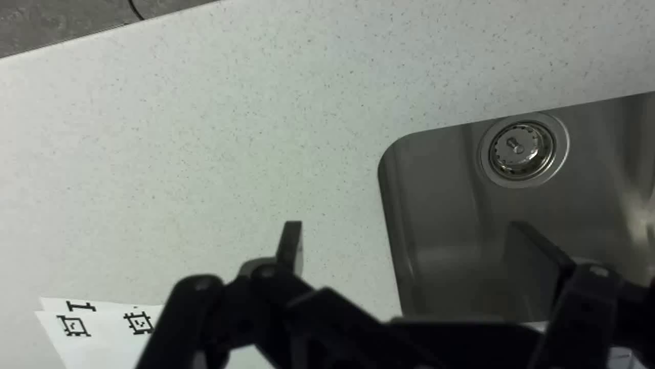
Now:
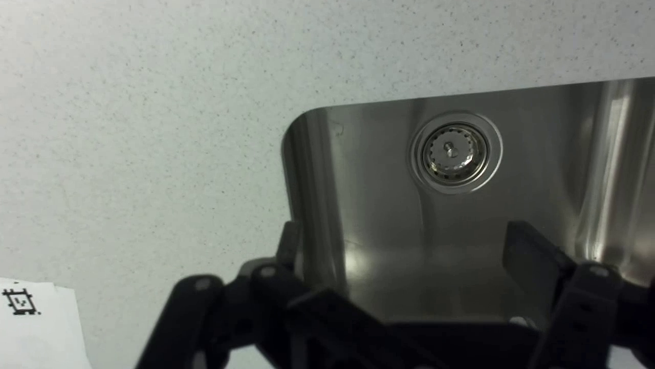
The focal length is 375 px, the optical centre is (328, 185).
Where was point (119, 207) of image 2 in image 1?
[228, 235]
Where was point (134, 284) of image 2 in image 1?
hidden
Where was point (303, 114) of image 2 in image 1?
[397, 139]
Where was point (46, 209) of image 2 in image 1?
[162, 242]
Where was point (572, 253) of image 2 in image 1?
[643, 237]
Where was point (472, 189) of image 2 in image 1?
[539, 183]
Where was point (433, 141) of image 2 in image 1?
[498, 139]
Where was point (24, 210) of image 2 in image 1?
[141, 244]
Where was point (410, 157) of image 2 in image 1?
[477, 157]
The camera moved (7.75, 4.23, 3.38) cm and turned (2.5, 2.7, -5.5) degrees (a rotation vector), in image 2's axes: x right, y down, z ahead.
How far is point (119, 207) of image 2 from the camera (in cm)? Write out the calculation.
Match in image 1: (228, 235)
Lens distortion: small
With the camera's turn undone = (228, 235) rotated by (-2.5, -2.7, 5.5) degrees = (203, 242)
Disparity in x = 203 − 119 = 84 px
Pixels from centre = 203 − 328 = -125 px
Depth = (focal length × move right − pixels from centre × move ahead) ÷ disparity = (375 × 7.75 − (-125) × 3.38) ÷ 84 = (2906.25 − (-422.5)) ÷ 84 = 3328.75 ÷ 84 = 39.6 cm
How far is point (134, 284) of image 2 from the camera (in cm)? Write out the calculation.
Match in image 1: hidden, so can't triangulate
Depth ≈ 43.6 cm
